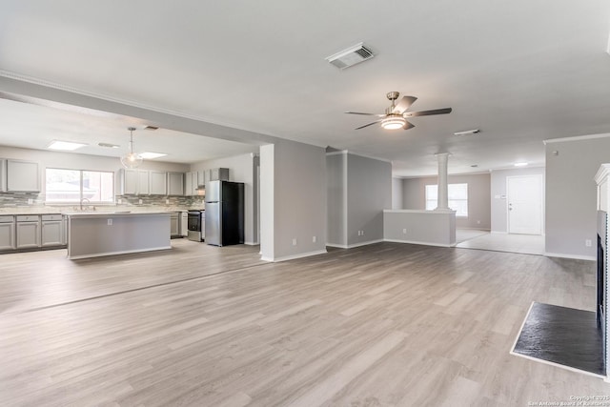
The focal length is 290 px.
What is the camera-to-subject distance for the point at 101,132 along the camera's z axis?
18.4 feet

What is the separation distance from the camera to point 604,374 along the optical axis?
1.93 metres

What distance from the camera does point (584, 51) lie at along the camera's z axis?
8.44 ft

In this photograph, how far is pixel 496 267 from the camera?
16.8 ft

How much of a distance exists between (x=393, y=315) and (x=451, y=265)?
2.92 meters

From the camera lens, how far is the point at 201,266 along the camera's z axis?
5.26 meters

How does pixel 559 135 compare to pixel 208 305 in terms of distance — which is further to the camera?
pixel 559 135

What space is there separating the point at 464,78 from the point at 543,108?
1844mm

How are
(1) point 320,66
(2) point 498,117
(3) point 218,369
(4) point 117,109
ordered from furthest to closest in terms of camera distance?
(2) point 498,117 > (4) point 117,109 > (1) point 320,66 > (3) point 218,369

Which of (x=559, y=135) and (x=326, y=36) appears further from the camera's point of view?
(x=559, y=135)

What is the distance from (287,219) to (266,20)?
4014mm

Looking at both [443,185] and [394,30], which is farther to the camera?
[443,185]

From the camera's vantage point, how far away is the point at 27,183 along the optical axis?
7160mm

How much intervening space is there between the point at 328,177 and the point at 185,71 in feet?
17.2

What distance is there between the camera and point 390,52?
2580mm

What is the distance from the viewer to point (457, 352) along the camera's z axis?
222 centimetres

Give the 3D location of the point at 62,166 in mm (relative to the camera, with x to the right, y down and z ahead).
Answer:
(-6355, -974, 7719)

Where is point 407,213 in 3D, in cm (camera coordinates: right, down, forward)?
(289, 27, 830)

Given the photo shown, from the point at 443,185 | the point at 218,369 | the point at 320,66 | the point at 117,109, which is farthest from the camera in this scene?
the point at 443,185

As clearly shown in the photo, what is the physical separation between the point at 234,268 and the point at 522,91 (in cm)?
476

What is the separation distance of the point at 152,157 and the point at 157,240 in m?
2.77

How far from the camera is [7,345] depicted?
7.65 ft

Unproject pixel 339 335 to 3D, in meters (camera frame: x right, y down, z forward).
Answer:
(0.30, 1.13, 2.50)
